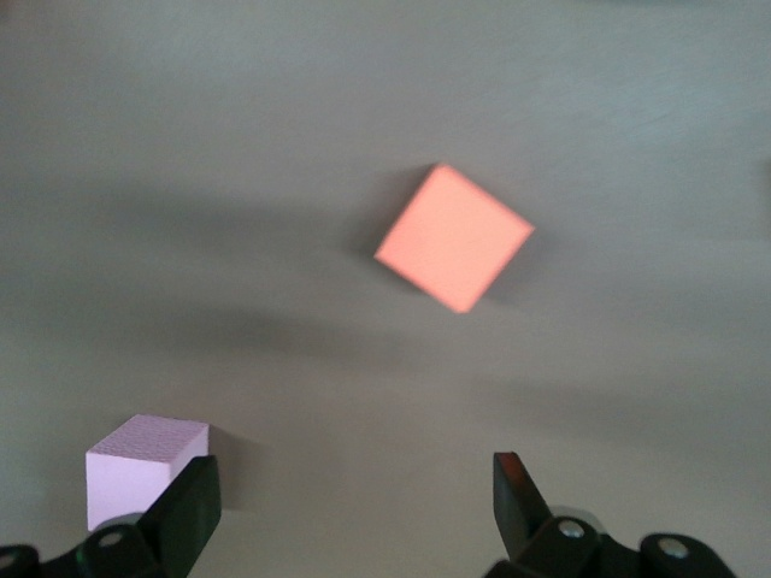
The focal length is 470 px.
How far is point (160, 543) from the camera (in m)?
0.112
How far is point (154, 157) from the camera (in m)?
0.313
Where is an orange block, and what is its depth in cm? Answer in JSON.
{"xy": [455, 235], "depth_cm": 24.4}
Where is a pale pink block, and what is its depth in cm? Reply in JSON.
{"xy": [137, 460], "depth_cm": 30.7}
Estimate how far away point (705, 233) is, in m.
0.297
